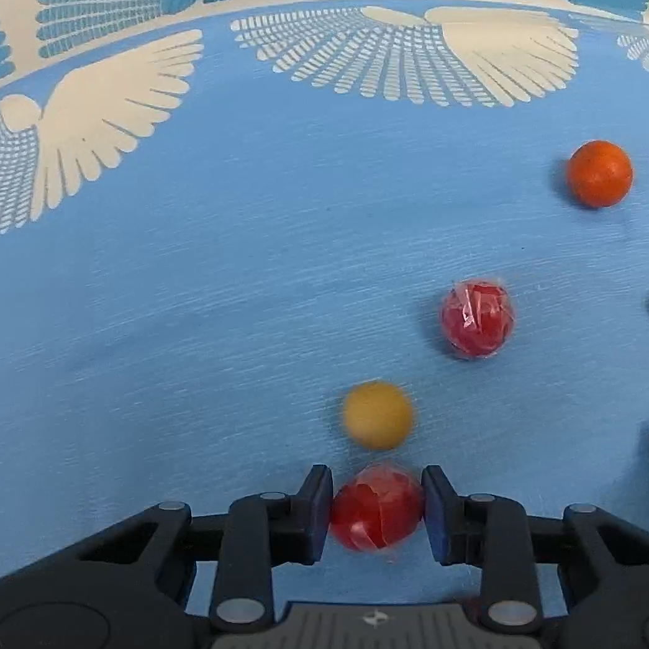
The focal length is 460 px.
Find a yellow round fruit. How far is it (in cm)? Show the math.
Position in the image: (379, 414)
Endpoints: (342, 417), (413, 413)
Size in the image = sqrt((413 - 342)^2 + (417 - 413)^2) = 71 px
Real size ≈ 2.6 cm
Distance from the camera = focal length * real size / size in the image = 460 * 2.6 / 71 = 16.8 cm
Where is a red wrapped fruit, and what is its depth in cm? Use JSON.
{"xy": [377, 512], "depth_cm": 13.3}
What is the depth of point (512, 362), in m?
0.186
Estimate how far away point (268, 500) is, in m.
0.101
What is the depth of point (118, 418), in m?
0.170
